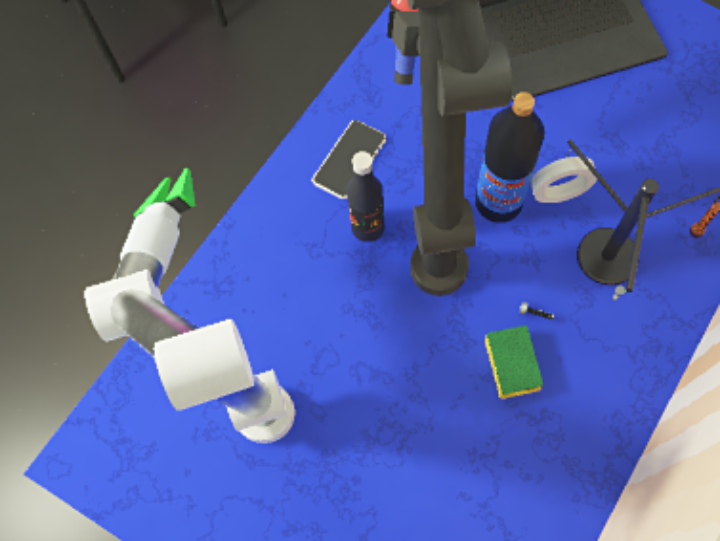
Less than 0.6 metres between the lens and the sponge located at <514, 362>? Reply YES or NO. NO.
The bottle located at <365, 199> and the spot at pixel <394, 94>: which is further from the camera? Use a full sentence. Ranking the bottle located at <365, 199> and the spot at pixel <394, 94> by depth, the farther comes out as the spot at pixel <394, 94>.
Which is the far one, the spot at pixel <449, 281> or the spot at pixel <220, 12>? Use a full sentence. Of the spot at pixel <449, 281> and the spot at pixel <220, 12>, the one sitting further away is the spot at pixel <220, 12>.
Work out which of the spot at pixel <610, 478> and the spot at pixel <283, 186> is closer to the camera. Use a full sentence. Checking the spot at pixel <610, 478> against the spot at pixel <283, 186>, the one with less depth is the spot at pixel <610, 478>.
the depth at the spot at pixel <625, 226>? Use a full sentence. Measured from the camera, the spot at pixel <625, 226> is 1.26 metres away.
